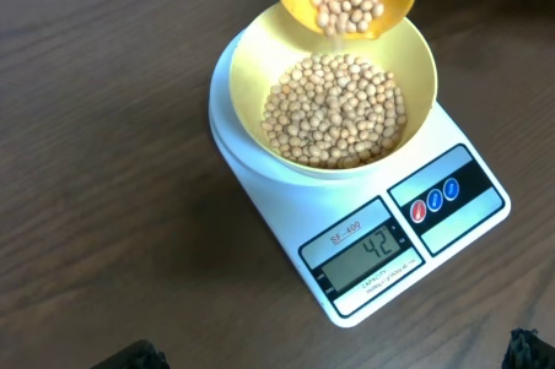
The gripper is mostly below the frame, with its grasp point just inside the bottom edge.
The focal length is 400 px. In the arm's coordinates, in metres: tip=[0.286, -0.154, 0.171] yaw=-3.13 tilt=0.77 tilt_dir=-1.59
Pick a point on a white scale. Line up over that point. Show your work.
White scale: at (372, 228)
Spot straight below the gripper: (326, 354)
Gap right in the picture ~ 0.030 m
Gap up in the picture ~ 0.081 m
Picture right, in the arm's axes = (cos(yaw), sin(yaw)) = (cos(-3.13), sin(-3.13)) = (-1.000, -0.012)
Picture up, in the arm's axes = (-sin(yaw), cos(yaw)) = (0.012, -1.000)
Move = gap right * picture right + gap up * picture up = 0.030 * (-1.000, -0.012) + 0.081 * (0.012, -1.000) = (-0.029, -0.081) m
Goal = tip + move = (0.286, -0.154) + (-0.029, -0.081) = (0.257, -0.235) m
Length of the move = sqrt((-0.029)**2 + (-0.081)**2) = 0.086 m
Lined up before the move (within 0.02 m)? 0.086 >= 0.02, so no
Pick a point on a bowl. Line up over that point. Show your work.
Bowl: at (276, 41)
Spot straight below the gripper: (326, 354)
Gap right in the picture ~ -0.036 m
Gap up in the picture ~ 0.191 m
Picture right, in the arm's axes = (cos(yaw), sin(yaw)) = (cos(-3.13), sin(-3.13)) = (-1.000, -0.012)
Picture up, in the arm's axes = (-sin(yaw), cos(yaw)) = (0.012, -1.000)
Move = gap right * picture right + gap up * picture up = -0.036 * (-1.000, -0.012) + 0.191 * (0.012, -1.000) = (0.038, -0.191) m
Goal = tip + move = (0.286, -0.154) + (0.038, -0.191) = (0.324, -0.345) m
Length of the move = sqrt(0.038**2 + (-0.191)**2) = 0.195 m
Lined up before the move (within 0.02 m)? 0.195 >= 0.02, so no
